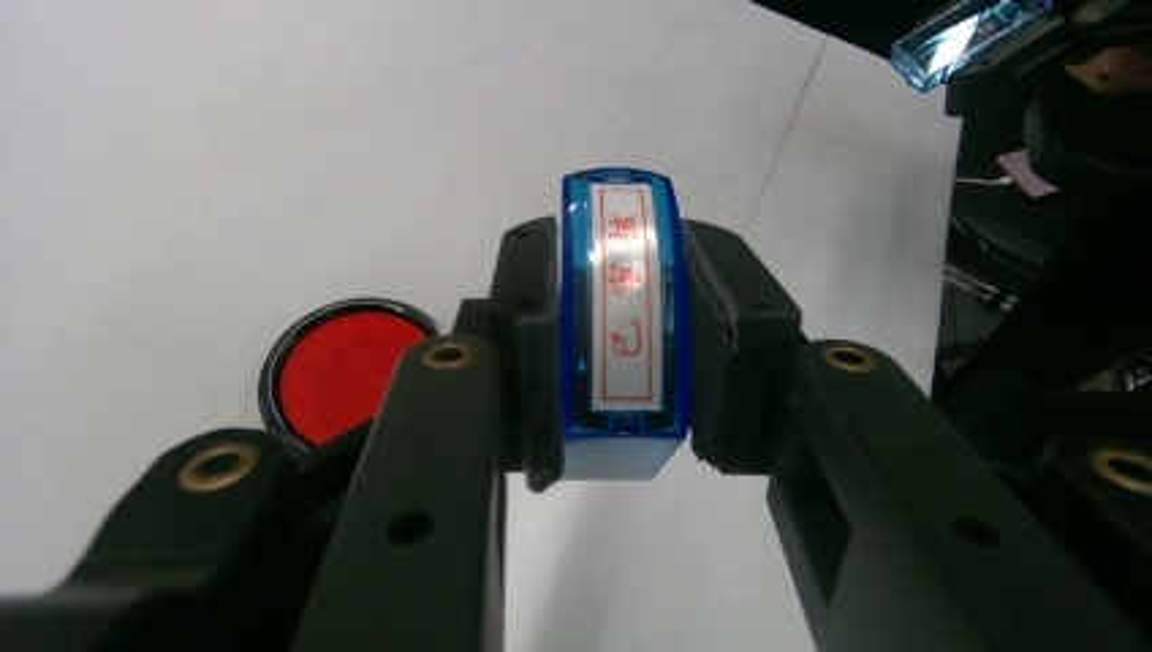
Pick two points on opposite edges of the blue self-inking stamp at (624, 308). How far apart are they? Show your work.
Actual size ~ 5.9 cm
Opposite edges: (624, 169), (624, 476)
Size in the image = 476 - 169 = 307 px
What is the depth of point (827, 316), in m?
0.281
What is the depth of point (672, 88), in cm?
35.4
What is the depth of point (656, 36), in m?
0.380
